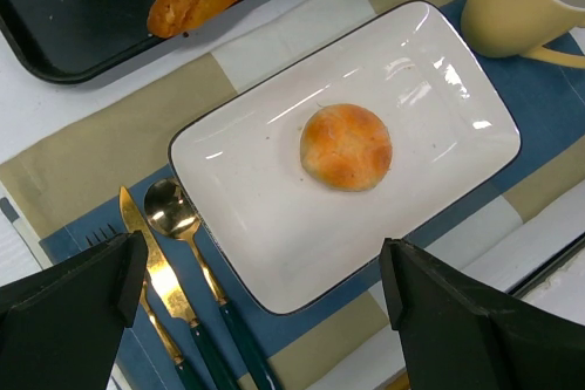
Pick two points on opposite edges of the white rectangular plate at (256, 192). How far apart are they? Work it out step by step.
Actual size ≈ 25.0 cm
Edges: (213, 237), (482, 69)
Size in the image = √((482 − 213)² + (237 − 69)²) = 317 px
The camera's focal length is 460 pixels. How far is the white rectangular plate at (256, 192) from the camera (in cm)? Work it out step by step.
Depth = focal length × actual size / size in the image = 460 × 25.0 / 317 = 36.3 cm
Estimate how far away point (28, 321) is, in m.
0.086
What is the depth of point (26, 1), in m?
0.350
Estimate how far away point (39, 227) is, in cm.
32.4
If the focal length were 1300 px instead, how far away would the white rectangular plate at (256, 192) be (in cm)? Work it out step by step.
Depth = focal length × actual size / size in the image = 1300 × 25.0 / 317 = 102.5 cm
